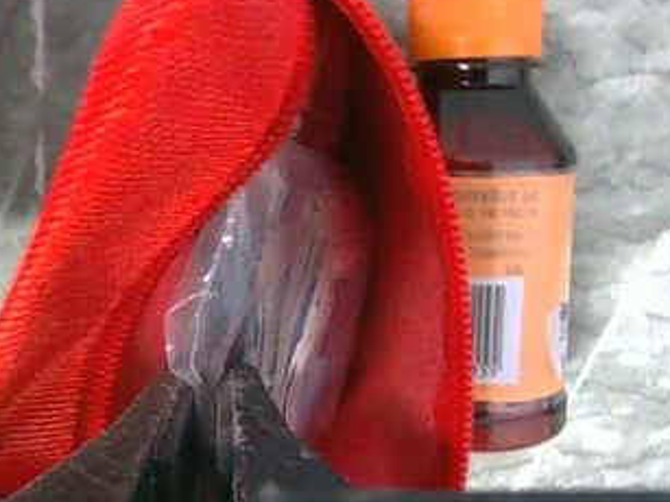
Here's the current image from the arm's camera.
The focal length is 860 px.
Between the spot at pixel (494, 92) and the spot at pixel (7, 468), the one that comes first in depth is the spot at pixel (7, 468).
The direct distance between the spot at pixel (666, 1) and the spot at pixel (614, 324) works out to 0.08 m.
Looking through the camera, the spot at pixel (666, 1) is about 0.21 m away.
The camera is separated from the spot at pixel (660, 153) by 0.22 m.
In this image, the spot at pixel (614, 324) is behind the spot at pixel (450, 387) by roughly 0.09 m.
Seen from the camera, the spot at pixel (105, 354) lies at a depth of 0.12 m.
